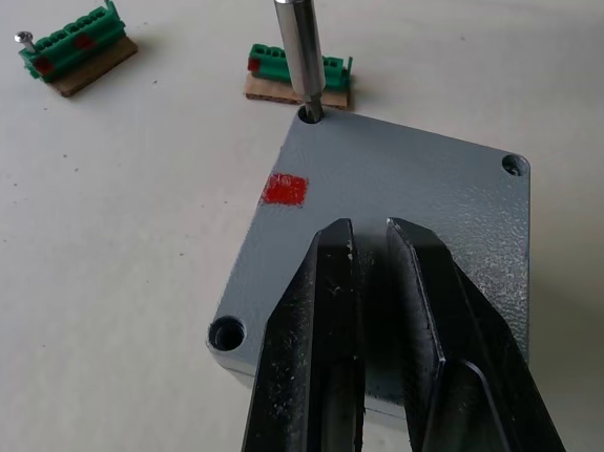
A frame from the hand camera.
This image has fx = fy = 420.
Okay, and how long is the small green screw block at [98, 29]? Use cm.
4.7 cm
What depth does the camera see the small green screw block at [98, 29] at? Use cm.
19.4 cm
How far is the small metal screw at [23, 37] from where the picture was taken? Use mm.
175 mm
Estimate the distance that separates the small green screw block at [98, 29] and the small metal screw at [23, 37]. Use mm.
31 mm
